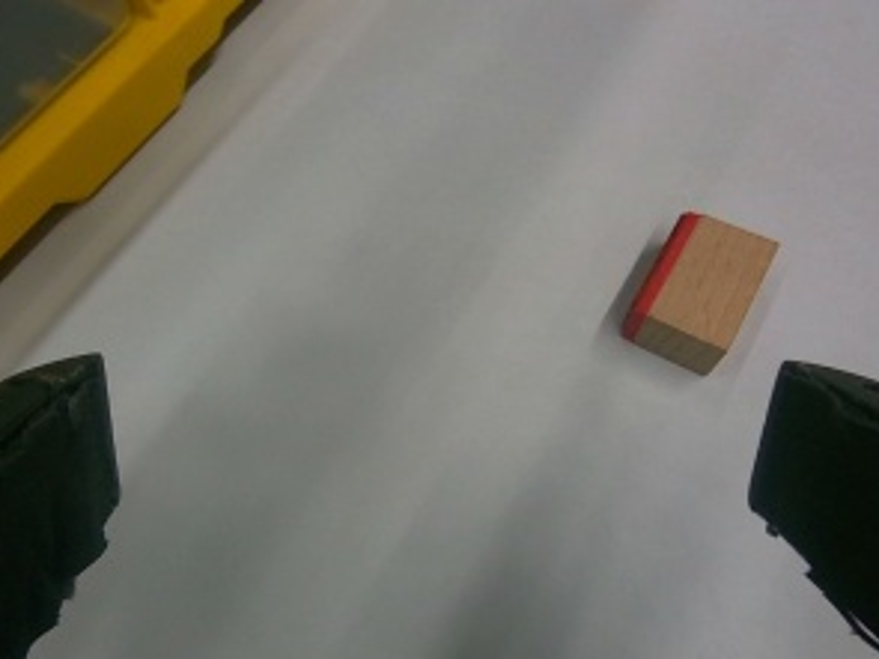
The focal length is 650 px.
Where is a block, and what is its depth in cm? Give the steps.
Location: (698, 293)
Edges: (664, 358), (731, 225)
Size in pixels = √((731 - 664)² + (358 - 225)²) = 149 px
True size ≈ 3.8 cm
Depth = focal length × true size / size in pixels = 650 × 3.8 / 149 = 16.6 cm
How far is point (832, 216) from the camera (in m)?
0.180
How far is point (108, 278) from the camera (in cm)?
19.8
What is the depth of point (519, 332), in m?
0.175
